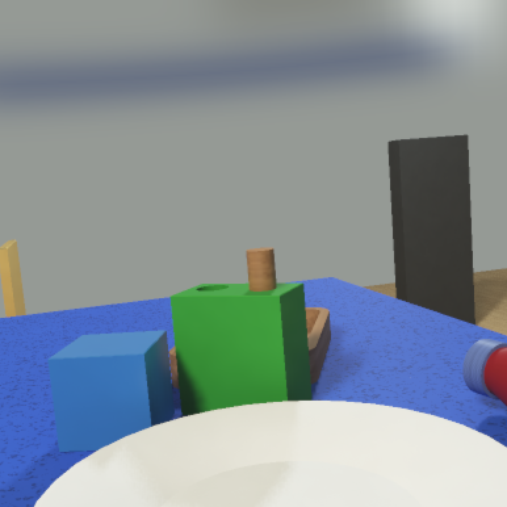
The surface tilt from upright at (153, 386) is 1 degree.
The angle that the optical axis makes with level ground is 7 degrees.
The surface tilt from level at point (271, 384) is 90 degrees.
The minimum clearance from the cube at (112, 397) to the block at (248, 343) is 0.005 m.
